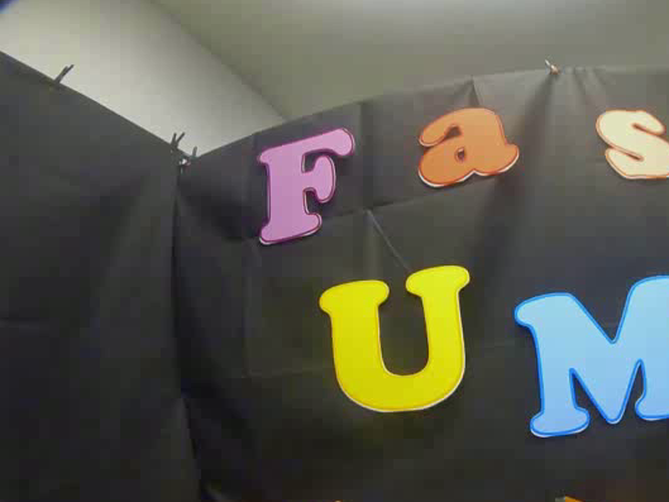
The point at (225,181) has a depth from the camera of 975 millimeters.
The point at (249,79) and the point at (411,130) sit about 1254 millimeters from each other.
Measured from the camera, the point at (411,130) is 837 millimeters away.
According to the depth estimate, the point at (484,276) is 691 millimeters from the camera.
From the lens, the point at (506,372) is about 629 millimeters away.
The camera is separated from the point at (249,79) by 1732 millimeters.
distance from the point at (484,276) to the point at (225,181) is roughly 662 millimeters
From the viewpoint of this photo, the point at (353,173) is 844 millimeters away.
